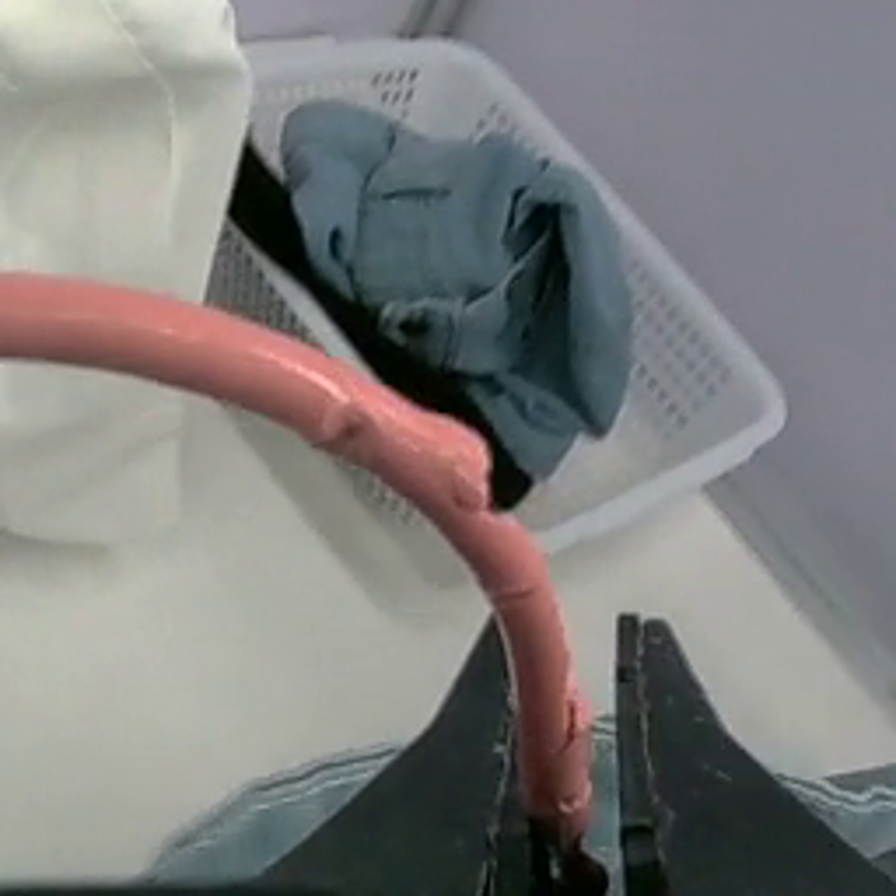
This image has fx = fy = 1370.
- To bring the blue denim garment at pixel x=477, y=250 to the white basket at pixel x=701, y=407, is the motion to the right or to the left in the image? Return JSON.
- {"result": "right"}
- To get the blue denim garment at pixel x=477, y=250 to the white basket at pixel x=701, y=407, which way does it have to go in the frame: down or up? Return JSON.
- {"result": "down"}
